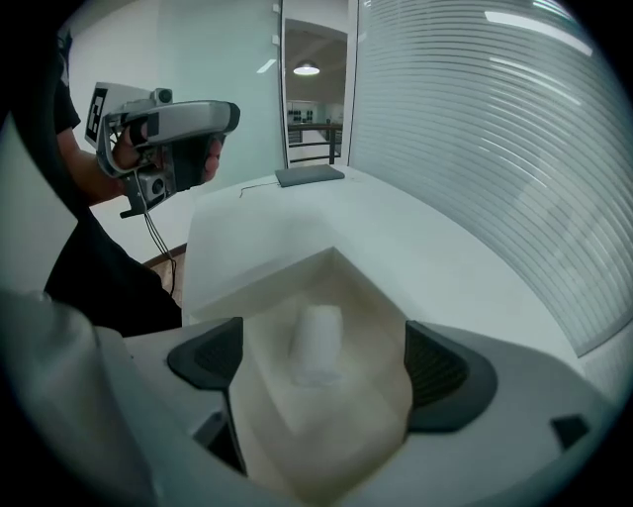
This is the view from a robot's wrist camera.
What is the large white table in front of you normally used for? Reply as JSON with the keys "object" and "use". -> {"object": "table", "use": "holding things up at a convenient height for working"}
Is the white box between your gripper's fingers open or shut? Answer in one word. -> Open
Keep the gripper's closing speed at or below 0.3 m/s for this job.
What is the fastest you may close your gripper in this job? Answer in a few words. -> 0.3 m/s
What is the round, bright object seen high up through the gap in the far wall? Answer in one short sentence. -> It is a ceiling lamp.
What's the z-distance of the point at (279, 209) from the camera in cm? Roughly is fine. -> 34 centimetres
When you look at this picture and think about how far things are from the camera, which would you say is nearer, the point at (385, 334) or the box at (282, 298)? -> the point at (385, 334)
